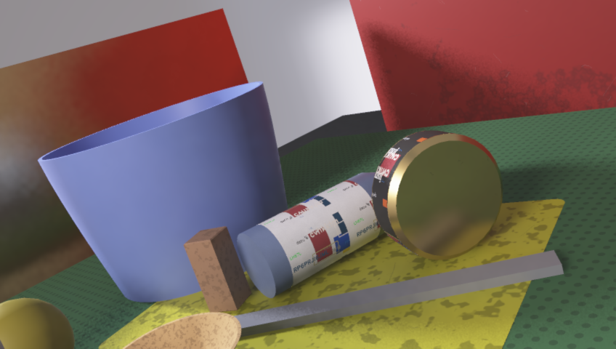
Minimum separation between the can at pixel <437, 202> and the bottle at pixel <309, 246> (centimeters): 3.0
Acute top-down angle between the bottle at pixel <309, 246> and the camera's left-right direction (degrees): 32
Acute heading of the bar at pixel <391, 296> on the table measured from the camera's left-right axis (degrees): 10
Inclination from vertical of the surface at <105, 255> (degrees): 9
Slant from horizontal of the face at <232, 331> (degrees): 46
